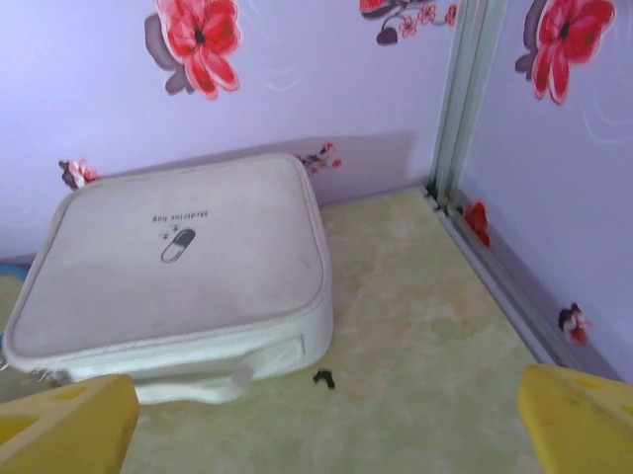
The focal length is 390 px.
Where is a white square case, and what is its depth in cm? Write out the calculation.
Pixel: (179, 268)
Edges: (13, 309), (331, 265)
Size in the image = √((331 - 13)² + (309 - 265)²) = 321 px
Actual size ≈ 25.4 cm
Depth = focal length × actual size / size in the image = 390 × 25.4 / 321 = 30.9 cm
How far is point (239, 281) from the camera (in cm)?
30.8
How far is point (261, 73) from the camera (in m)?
0.40
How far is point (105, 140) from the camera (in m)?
0.40
